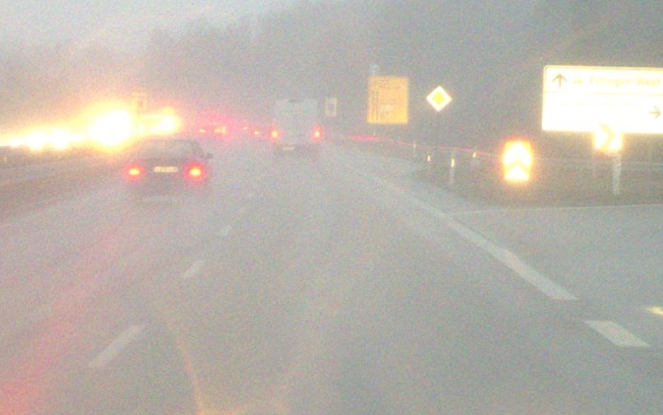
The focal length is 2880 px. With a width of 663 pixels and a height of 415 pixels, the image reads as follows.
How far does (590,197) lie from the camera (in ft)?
198

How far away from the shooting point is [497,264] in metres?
60.4

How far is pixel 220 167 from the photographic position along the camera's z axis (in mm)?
57461

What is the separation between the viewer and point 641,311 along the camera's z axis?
66833 millimetres

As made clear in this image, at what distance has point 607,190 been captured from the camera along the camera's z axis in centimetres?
6312

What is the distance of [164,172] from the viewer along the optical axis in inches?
2267

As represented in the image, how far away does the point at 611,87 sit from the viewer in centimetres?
6697

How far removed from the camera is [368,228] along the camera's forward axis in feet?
221

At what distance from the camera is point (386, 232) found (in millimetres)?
60465
